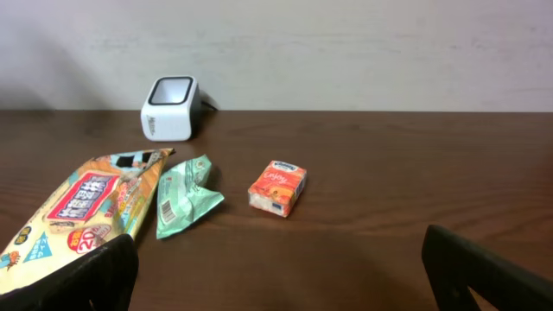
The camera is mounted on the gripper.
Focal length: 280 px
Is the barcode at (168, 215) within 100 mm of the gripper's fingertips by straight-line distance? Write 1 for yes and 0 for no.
0

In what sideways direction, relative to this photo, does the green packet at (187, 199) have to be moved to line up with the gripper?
right

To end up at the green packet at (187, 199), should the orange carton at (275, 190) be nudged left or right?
left

